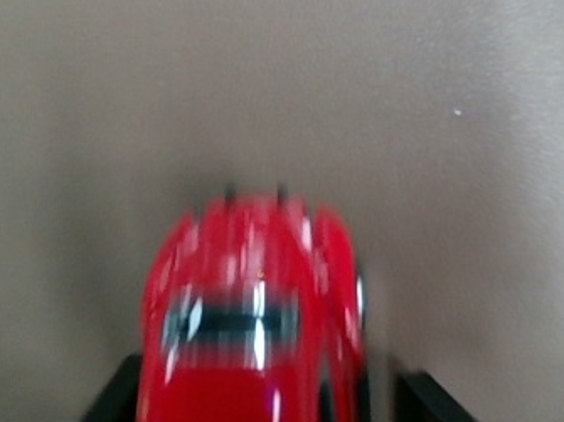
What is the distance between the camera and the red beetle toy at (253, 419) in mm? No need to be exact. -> 108 mm
